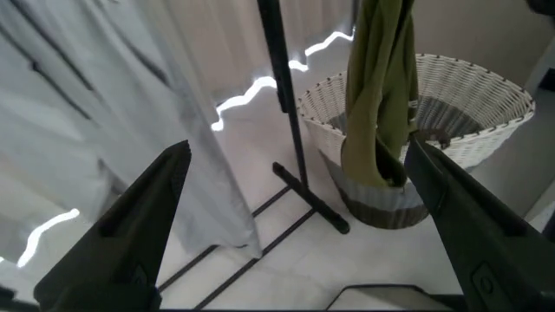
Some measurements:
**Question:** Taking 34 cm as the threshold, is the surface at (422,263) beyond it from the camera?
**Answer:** yes

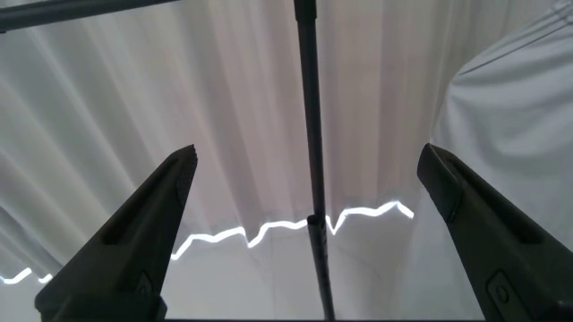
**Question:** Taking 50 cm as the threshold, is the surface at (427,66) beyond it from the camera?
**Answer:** yes

